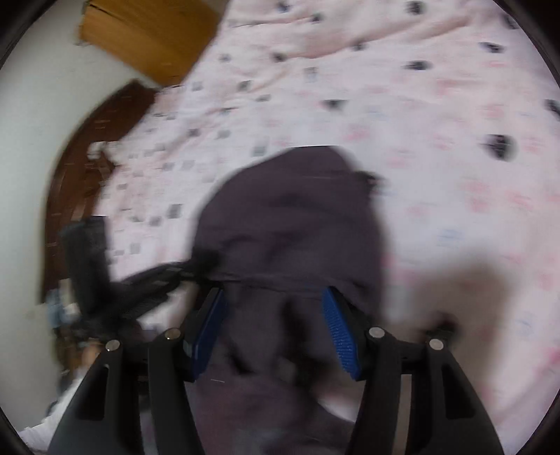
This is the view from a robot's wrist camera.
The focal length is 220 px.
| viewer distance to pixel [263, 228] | 193 millimetres |
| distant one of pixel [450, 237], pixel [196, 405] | pixel [196, 405] |
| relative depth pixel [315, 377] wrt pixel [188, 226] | -224 millimetres |
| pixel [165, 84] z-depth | 1154 millimetres |
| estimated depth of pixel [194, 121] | 503 millimetres |
